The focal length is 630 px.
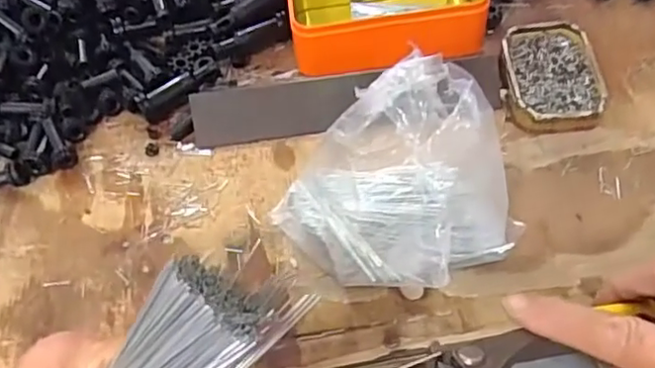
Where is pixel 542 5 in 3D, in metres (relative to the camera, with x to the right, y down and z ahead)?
(0.169, -0.140, 0.497)

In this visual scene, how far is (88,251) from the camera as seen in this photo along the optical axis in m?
0.414

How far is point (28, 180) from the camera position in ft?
1.462

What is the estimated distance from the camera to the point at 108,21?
1.647ft

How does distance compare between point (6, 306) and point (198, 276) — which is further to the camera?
point (6, 306)

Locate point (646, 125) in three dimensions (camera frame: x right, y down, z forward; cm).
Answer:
(21.5, -4.0, 42.6)

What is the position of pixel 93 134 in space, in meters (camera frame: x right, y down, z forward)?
(-0.174, -0.037, 0.469)

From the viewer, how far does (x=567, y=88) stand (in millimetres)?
438

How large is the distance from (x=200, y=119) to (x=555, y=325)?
28.7cm

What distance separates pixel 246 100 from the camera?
1.487ft

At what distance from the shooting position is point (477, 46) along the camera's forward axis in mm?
469

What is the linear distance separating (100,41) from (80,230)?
16.5 cm

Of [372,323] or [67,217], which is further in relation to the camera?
[67,217]

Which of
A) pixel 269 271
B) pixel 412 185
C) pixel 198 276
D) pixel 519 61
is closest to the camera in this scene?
pixel 198 276

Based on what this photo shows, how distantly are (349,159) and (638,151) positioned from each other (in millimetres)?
200

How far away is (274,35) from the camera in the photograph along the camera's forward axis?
497 millimetres

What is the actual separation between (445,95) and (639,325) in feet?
0.621

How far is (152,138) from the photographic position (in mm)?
461

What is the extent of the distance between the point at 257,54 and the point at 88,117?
136 mm

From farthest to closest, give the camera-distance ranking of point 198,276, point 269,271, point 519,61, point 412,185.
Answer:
1. point 519,61
2. point 269,271
3. point 412,185
4. point 198,276

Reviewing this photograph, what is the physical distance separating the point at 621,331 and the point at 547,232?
16.4 cm

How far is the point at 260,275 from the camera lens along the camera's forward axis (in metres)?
0.397

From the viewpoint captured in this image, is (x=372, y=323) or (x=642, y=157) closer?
(x=372, y=323)
